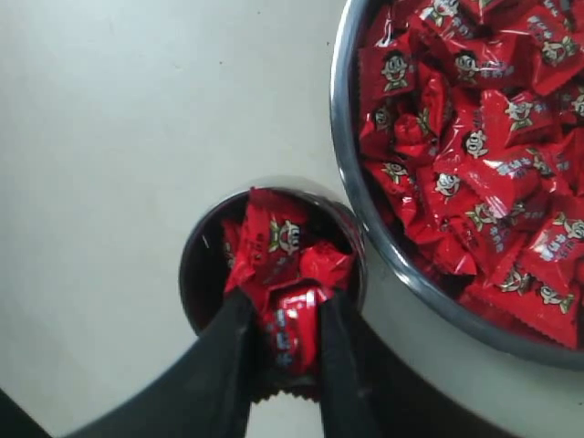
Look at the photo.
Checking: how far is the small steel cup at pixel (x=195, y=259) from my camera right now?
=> 0.167 metres.
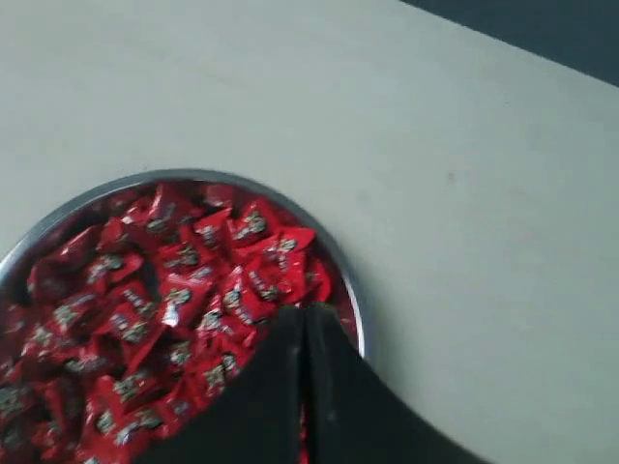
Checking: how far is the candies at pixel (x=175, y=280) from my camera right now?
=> 0.319 metres.
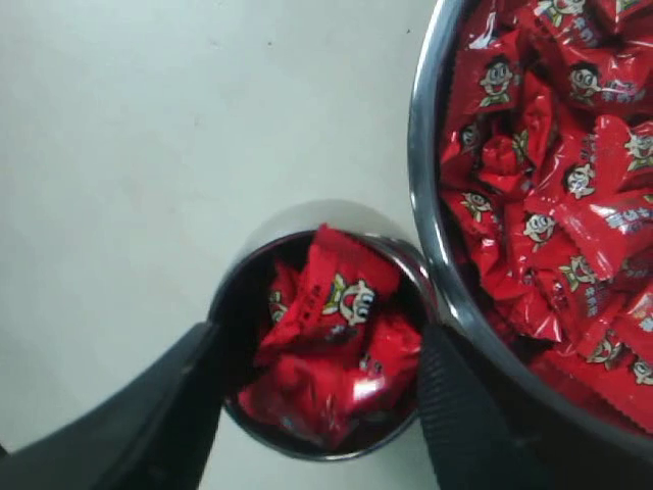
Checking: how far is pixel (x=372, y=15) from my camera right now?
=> 0.208 metres.
